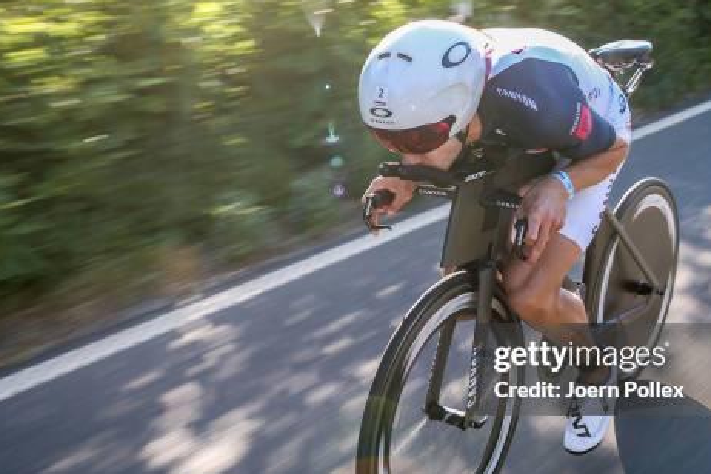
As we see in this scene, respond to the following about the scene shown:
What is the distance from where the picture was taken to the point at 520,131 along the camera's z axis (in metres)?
2.49

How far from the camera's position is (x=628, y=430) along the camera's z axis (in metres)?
3.32

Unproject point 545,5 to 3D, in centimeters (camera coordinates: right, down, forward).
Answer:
(164, -199, 735)

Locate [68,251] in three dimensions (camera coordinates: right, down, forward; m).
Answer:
(-1.55, 0.08, 4.67)

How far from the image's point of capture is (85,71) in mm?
4666

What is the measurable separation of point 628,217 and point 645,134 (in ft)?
13.6

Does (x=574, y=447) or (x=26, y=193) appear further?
(x=26, y=193)

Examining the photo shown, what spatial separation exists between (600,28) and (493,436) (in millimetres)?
6125

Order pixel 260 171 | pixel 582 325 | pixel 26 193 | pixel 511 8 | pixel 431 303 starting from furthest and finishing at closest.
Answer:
1. pixel 511 8
2. pixel 260 171
3. pixel 26 193
4. pixel 582 325
5. pixel 431 303

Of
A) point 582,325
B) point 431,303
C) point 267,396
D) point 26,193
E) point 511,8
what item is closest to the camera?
point 431,303

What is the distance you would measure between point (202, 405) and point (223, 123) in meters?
2.32

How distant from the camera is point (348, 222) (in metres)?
5.63

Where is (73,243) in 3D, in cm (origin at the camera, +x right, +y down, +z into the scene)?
(-153, 4, 468)

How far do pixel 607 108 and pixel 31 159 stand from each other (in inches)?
119

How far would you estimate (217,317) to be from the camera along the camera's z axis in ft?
14.2

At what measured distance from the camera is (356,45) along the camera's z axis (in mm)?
5961

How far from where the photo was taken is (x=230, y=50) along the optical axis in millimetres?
5438

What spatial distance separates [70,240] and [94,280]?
26 centimetres

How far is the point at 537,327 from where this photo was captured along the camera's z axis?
292cm

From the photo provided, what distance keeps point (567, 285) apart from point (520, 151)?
0.72 metres

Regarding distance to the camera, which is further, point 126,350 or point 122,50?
point 122,50

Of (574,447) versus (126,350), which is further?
(126,350)

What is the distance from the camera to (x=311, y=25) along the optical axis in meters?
5.80
